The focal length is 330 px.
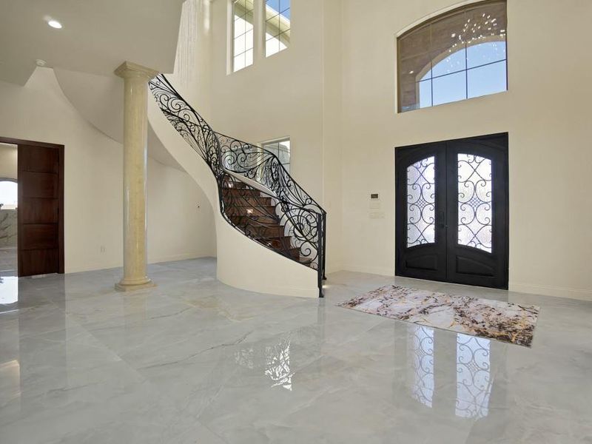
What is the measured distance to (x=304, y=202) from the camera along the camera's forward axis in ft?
21.3

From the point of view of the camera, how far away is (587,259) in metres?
4.32

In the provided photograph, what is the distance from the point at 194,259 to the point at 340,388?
22.6 ft

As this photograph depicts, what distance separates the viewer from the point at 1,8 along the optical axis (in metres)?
3.60

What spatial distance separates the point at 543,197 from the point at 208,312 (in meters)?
4.82

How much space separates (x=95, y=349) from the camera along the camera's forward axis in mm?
2807

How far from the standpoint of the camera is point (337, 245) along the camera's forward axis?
672 centimetres

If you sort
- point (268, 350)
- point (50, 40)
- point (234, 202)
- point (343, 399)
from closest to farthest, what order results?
1. point (343, 399)
2. point (268, 350)
3. point (50, 40)
4. point (234, 202)

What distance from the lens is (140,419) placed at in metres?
1.84

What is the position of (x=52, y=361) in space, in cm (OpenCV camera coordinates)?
(-183, 105, 259)

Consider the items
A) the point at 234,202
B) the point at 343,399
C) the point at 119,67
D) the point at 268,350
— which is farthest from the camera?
the point at 234,202

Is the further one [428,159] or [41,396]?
[428,159]

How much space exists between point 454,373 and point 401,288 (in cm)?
283

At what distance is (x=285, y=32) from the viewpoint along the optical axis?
739cm

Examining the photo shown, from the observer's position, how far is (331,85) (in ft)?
21.6

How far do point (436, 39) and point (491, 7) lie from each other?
0.89 m

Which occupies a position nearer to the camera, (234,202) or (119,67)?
(119,67)

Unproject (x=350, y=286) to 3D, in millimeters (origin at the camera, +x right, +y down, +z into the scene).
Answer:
(870, 1028, 5242)

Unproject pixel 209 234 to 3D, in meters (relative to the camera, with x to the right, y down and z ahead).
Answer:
(-2.30, 0.33, 9.01)

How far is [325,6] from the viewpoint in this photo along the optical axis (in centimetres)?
648

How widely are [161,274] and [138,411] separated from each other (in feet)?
15.1

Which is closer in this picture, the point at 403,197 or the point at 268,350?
the point at 268,350

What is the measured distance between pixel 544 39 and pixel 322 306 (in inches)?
193
